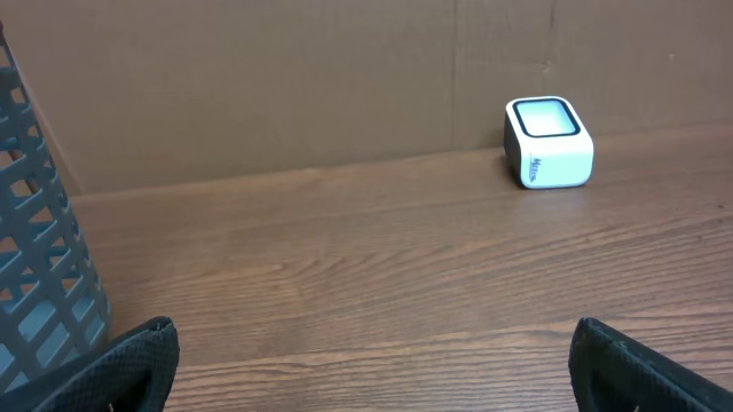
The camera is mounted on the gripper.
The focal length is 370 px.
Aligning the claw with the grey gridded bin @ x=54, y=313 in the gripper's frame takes 20.4 cm left and 9.5 cm down.
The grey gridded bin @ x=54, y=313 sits 25.2 cm from the gripper's fingertips.
